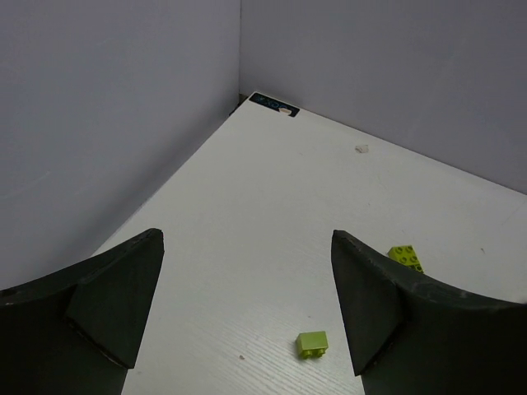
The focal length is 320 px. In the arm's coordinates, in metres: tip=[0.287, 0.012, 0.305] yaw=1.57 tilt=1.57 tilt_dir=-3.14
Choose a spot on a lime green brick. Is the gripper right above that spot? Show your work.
Lime green brick: pixel (311, 345)
Going straight down, the gripper lands at: (227, 373)
Gap right in the image ≈ 0.095 m
Gap up in the image ≈ 0.026 m
Image right, in the arm's axes = (cos(yaw), sin(yaw)) = (cos(1.57), sin(1.57)) = (0.001, 1.000)
Image up, in the arm's axes = (-sin(yaw), cos(yaw)) = (-1.000, 0.001)
Move = gap right × image right + gap up × image up = 0.095 × (0.001, 1.000) + 0.026 × (-1.000, 0.001) = (-0.026, 0.095) m
Goal = tip + move = (0.287, 0.012) + (-0.026, 0.095) = (0.261, 0.107) m
Length of the move = √((-0.026)² + 0.095²) = 0.098 m
Lined up (within 0.02 m)? 0.098 ≥ 0.02, so no
